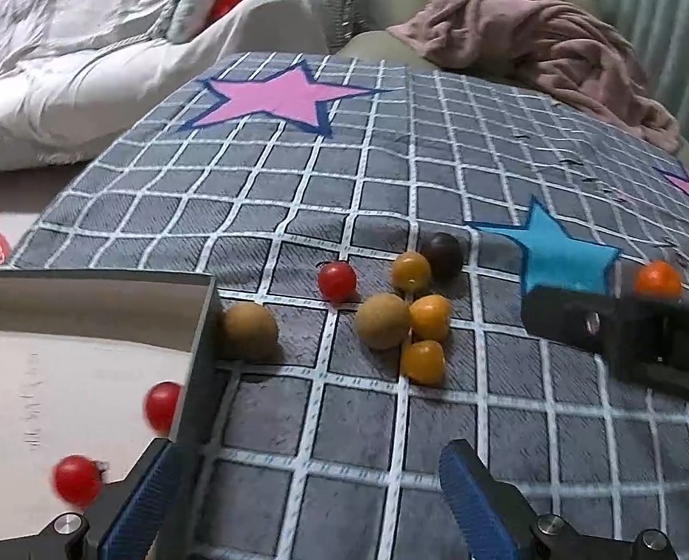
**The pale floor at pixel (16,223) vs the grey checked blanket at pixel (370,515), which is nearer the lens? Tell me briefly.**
Going with the grey checked blanket.

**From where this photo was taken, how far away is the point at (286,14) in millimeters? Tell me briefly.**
I'd say 714 mm.

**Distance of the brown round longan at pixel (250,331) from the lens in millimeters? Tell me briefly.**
About 168 mm.

